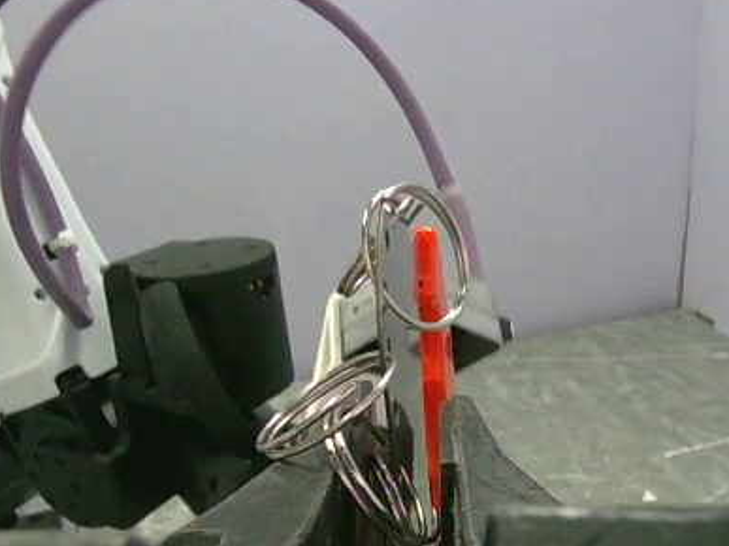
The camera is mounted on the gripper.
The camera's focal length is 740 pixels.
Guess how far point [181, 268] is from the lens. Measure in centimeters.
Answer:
28.9 cm.
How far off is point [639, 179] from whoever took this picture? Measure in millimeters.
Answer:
884 mm.
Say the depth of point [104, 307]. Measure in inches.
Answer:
13.3 in.
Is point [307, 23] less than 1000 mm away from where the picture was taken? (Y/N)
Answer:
Y.
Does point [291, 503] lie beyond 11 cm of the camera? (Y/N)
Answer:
N.
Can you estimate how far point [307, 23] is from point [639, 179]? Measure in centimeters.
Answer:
43.4 cm.
